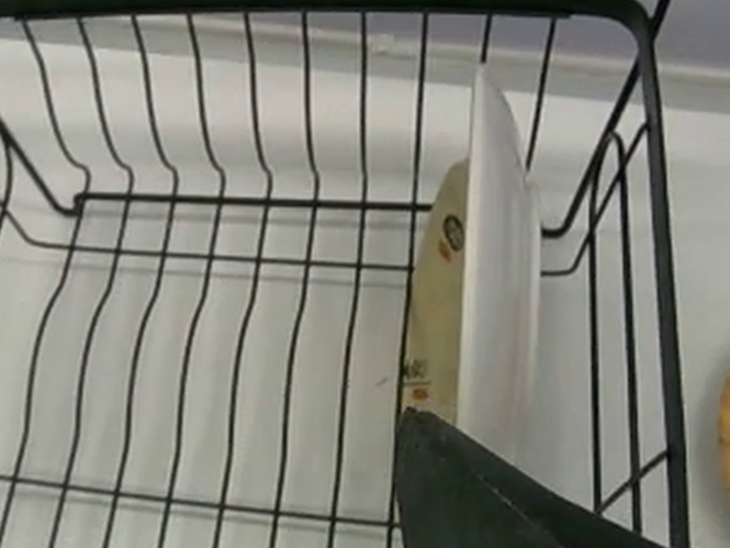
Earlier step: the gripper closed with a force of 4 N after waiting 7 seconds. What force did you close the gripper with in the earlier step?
4 N
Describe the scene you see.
A black wire dish rack sits on a white surface, with a white plate standing upright toward its right side next to a beige item with small printed markings. A dark gripper finger reaches in from the bottom, and a bit of something orange-yellow shows at the right edge.
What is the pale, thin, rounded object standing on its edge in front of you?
It looks like a white plate.
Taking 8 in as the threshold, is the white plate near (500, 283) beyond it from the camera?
yep
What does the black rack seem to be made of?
It seems to be made of coated metal wire.
